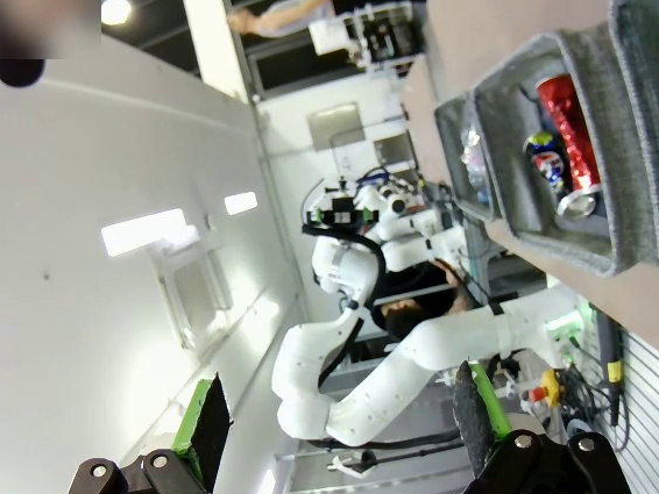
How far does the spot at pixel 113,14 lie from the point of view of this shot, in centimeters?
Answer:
423.2
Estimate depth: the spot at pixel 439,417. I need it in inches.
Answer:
166.2
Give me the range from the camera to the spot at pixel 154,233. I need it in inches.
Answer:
115.1
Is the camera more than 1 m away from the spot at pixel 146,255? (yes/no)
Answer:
Yes.
